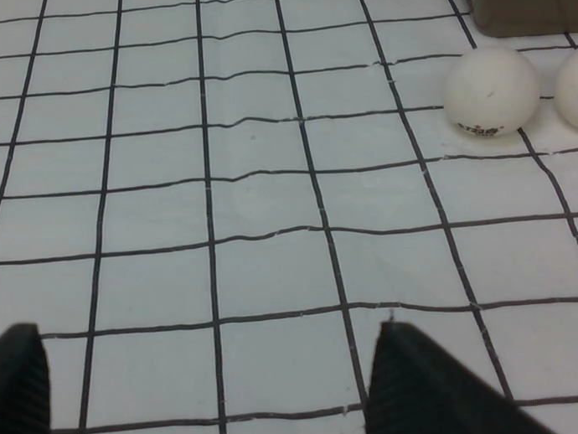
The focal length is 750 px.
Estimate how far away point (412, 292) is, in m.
0.28
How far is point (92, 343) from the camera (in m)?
0.28
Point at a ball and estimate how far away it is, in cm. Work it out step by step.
Pixel: (492, 80)
Edges: (491, 47), (491, 136)
Size in the image = 136 - 47 = 89 px
Real size ≈ 3.9 cm
Distance = focal length · real size / size in the image = 750 · 3.9 / 89 = 32.9 cm
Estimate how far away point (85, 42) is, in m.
0.44
